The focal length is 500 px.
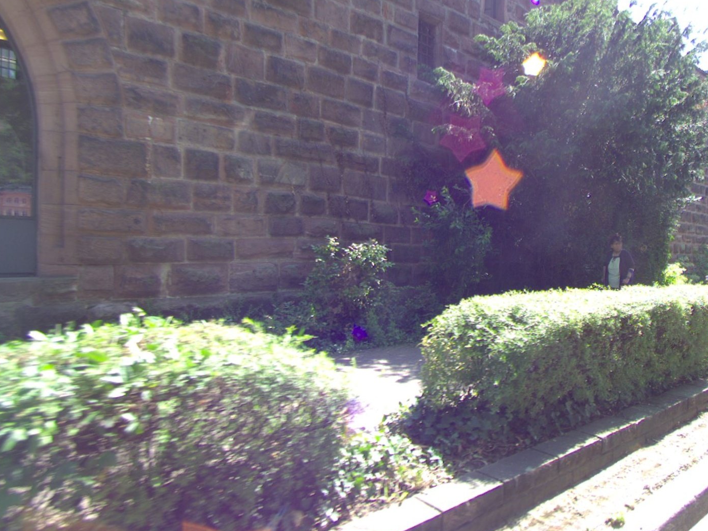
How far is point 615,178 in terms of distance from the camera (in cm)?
1004

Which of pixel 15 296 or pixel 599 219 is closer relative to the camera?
pixel 15 296

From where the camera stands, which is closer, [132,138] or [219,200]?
[132,138]

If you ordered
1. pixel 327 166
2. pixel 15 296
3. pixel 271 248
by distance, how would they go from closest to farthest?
pixel 15 296, pixel 271 248, pixel 327 166

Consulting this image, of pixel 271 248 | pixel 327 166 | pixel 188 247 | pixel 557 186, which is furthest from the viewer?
pixel 557 186

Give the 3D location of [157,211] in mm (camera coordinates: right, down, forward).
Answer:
(-2778, -736, 7389)

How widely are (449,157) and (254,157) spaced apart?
4638mm

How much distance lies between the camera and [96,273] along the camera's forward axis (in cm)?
691

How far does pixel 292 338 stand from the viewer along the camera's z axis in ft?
22.3

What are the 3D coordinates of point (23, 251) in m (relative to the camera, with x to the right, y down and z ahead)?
(-4.31, -0.18, 6.95)

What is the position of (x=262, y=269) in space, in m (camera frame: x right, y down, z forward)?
(-1.48, 0.06, 8.34)

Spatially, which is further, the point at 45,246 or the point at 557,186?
the point at 557,186

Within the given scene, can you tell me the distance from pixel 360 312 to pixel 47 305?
4.05 meters

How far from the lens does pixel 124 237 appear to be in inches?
280

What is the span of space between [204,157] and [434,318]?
4.42 meters

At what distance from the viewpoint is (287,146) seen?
28.1 feet

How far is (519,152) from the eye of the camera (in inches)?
373

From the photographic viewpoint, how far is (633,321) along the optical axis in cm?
394

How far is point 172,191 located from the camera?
7.46 metres

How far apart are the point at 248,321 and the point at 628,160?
7413 millimetres

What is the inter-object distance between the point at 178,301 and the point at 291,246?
2046 mm

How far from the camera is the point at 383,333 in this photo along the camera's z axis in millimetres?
7499

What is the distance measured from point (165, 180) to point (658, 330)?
21.3 feet
